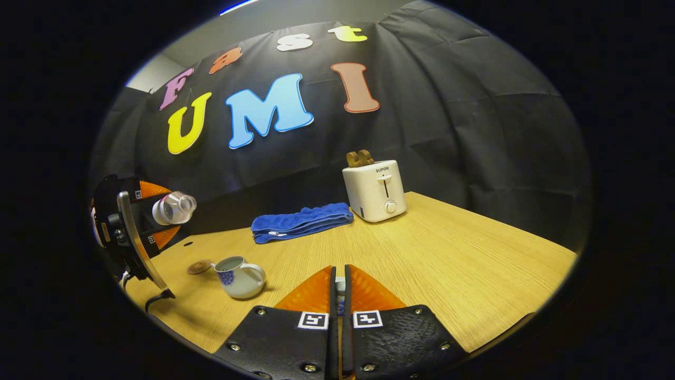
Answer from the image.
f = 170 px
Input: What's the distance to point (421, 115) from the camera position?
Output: around 61.2 centimeters
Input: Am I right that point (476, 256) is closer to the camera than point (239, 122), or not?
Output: yes
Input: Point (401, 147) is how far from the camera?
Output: around 69.7 centimeters
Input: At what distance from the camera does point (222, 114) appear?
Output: around 56.5 centimeters
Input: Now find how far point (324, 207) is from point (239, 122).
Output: around 56.4 centimeters
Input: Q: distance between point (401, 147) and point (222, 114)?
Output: around 85.2 centimeters
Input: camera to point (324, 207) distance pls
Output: around 62.4 centimeters
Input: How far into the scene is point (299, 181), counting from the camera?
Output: around 66.1 centimeters
